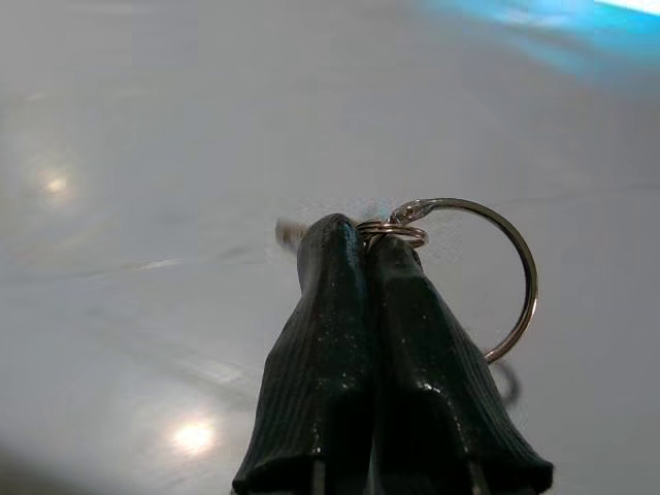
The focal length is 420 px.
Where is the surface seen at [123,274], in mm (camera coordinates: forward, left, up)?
(116, 58, -9)

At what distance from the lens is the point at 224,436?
0.091 metres

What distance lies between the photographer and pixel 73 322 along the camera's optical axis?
0.105 m

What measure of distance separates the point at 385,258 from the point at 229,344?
4.8 centimetres

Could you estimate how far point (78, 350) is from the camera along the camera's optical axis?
100 mm

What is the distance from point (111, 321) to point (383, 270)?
0.074 metres

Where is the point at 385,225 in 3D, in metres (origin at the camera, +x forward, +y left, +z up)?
(0.104, -0.014, 0.004)

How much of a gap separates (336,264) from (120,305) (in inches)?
2.67

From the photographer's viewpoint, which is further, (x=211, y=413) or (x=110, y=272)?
(x=110, y=272)

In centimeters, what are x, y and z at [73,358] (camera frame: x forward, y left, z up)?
(9.9, 6.1, -2.8)

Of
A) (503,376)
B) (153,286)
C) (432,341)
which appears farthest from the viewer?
(153,286)

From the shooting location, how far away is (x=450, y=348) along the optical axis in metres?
0.060

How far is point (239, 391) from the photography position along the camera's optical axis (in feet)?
0.320

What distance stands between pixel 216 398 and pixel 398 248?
55mm

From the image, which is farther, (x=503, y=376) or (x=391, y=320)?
(x=503, y=376)

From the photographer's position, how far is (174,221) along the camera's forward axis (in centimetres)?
13.0

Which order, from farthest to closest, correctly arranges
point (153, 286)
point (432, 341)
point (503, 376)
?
point (153, 286) > point (503, 376) > point (432, 341)

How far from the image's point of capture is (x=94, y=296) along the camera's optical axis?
11.1 cm

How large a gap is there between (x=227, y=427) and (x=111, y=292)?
0.165 feet

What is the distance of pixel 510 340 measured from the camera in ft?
0.300

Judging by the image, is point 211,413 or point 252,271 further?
point 252,271

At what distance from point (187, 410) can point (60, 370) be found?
1.25 inches

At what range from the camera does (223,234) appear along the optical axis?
128mm
